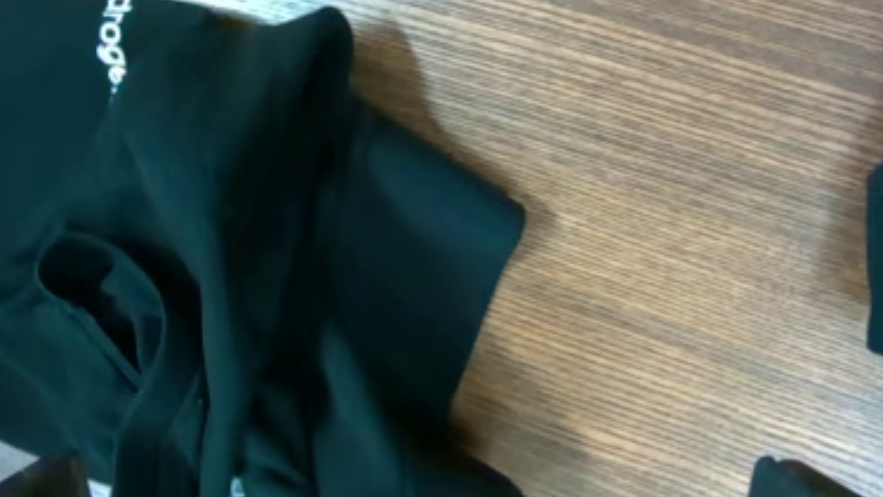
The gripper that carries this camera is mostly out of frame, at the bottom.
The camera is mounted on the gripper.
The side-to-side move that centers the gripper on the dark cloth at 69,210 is six inches left.
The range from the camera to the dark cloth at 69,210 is twelve inches.
